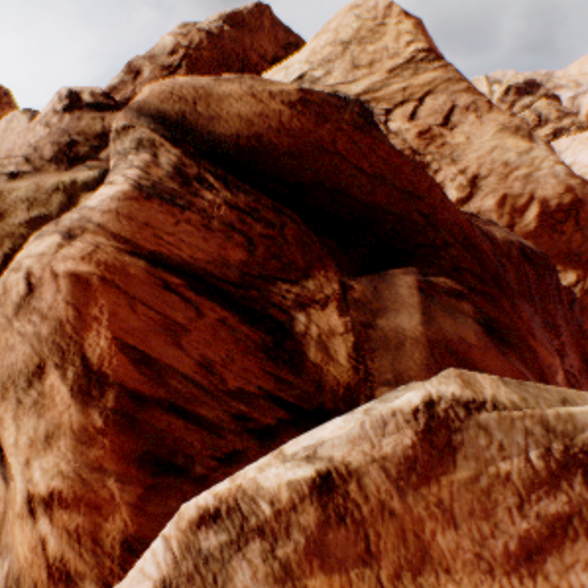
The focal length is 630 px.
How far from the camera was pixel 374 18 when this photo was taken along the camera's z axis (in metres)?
46.0

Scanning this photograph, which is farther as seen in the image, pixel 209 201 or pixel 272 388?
pixel 209 201

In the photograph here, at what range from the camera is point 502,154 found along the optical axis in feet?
123

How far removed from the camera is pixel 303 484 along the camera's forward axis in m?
4.17

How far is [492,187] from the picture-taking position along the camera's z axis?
3637cm

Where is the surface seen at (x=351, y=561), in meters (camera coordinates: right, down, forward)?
(0.36, 1.75, 4.01)

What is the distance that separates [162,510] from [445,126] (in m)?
37.8

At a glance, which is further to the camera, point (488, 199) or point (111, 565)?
point (488, 199)

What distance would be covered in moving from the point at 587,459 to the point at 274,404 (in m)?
4.10

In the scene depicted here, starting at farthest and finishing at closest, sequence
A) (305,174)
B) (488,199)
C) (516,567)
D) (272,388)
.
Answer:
(488,199), (305,174), (272,388), (516,567)

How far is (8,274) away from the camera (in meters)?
7.36

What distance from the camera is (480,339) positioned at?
362 inches

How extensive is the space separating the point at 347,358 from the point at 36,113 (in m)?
11.3

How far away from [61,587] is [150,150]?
673 centimetres

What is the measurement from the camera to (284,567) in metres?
3.94

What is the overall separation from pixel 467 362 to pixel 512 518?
15.5ft

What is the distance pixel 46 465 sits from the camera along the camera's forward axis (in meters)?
6.01

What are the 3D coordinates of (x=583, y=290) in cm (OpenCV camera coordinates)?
(1487, -1, 3525)

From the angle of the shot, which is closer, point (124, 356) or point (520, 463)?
point (520, 463)

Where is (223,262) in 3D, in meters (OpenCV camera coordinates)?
(-1.05, -0.43, 9.03)

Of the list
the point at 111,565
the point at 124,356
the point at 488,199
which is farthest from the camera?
the point at 488,199

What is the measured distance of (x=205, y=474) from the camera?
21.3 ft

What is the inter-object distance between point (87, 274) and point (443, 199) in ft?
21.9
